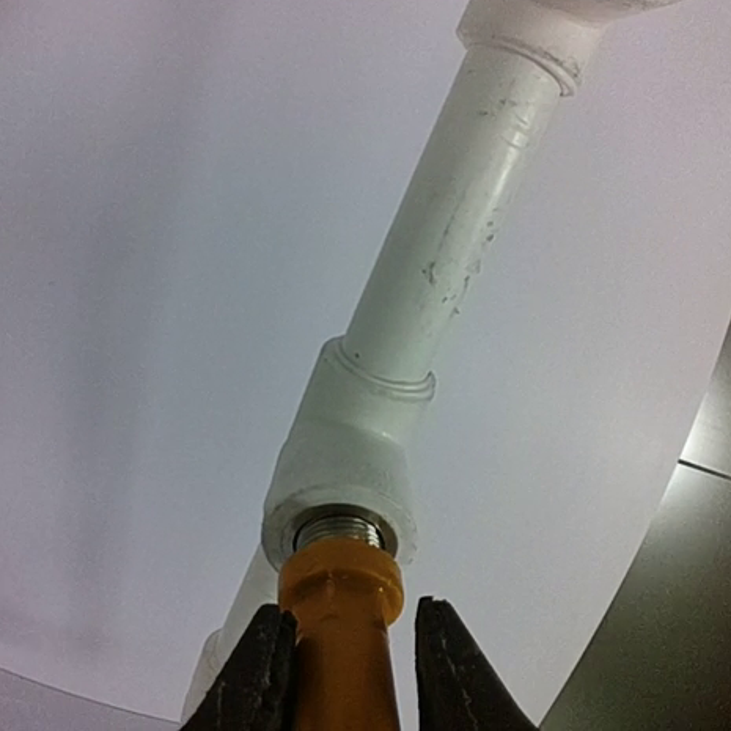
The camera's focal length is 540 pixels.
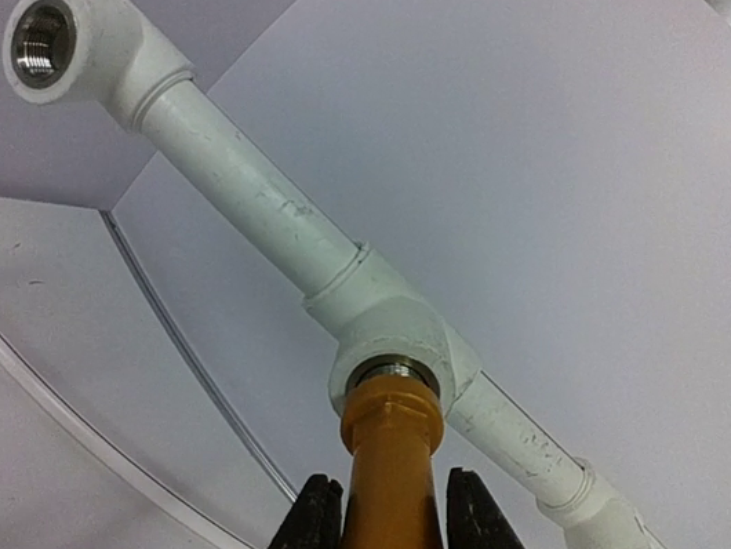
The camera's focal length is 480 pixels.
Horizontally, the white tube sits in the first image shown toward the right.
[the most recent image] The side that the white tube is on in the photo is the left.
